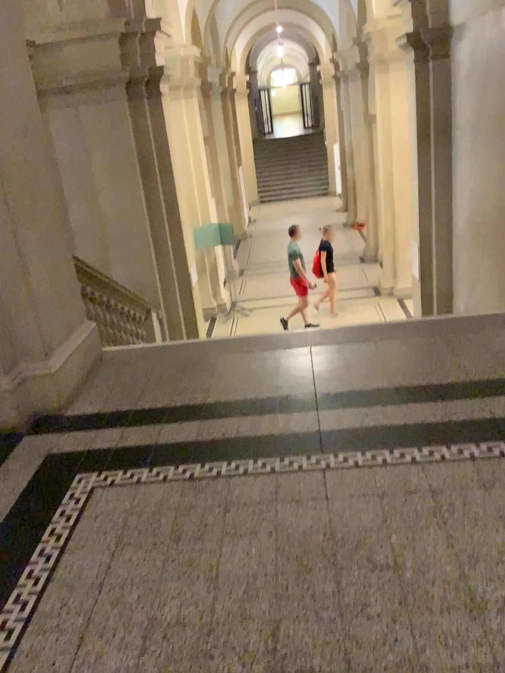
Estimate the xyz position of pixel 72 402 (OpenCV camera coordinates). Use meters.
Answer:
(-1.05, 0.38, 3.65)

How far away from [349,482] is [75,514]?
3.72 feet

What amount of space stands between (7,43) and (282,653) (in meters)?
3.24

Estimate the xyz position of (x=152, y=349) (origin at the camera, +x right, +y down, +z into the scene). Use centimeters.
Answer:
(-68, 9, 429)

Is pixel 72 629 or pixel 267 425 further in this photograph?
pixel 267 425

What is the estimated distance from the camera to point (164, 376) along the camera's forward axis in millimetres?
3856

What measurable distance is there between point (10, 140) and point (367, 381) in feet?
7.58

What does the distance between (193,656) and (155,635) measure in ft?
0.50

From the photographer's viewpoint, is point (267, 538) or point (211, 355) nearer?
point (267, 538)

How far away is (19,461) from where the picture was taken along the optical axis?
305 centimetres

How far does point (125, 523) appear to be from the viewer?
98.2 inches

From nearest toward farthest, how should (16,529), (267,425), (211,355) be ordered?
(16,529) → (267,425) → (211,355)

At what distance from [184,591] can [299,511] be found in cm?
56

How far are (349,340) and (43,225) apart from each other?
197 centimetres

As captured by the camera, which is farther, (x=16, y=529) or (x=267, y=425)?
(x=267, y=425)

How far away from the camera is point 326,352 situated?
12.8ft

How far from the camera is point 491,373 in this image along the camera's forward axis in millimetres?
3348

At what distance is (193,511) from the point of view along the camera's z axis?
8.26 feet

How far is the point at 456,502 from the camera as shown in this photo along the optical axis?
2.37 metres

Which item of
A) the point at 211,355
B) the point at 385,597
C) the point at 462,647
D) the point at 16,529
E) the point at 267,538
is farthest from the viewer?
the point at 211,355

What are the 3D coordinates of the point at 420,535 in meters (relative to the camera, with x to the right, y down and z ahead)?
(0.59, 0.70, 2.23)

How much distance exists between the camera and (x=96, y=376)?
3937mm

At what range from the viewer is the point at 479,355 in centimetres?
358
